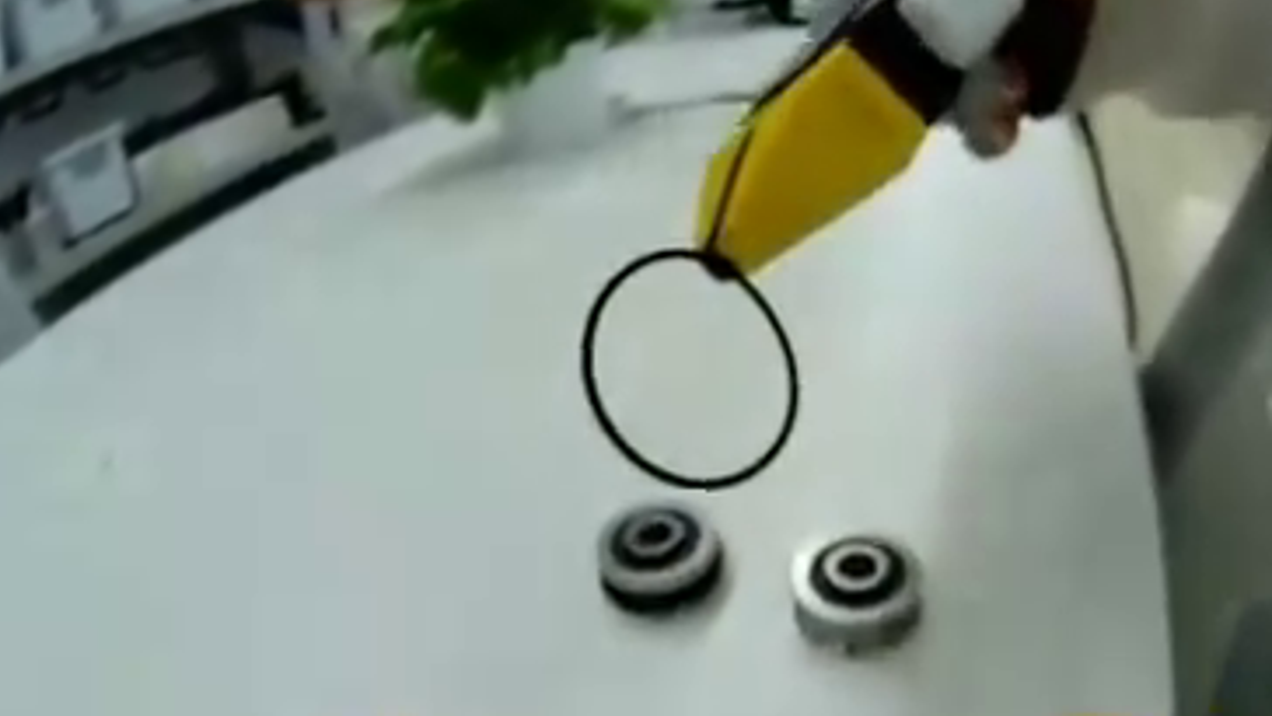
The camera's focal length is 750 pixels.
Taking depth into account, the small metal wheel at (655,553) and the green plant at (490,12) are 28.1 in apart.
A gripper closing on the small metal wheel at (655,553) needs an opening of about 1.6 in.
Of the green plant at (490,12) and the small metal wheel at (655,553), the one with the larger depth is the green plant.
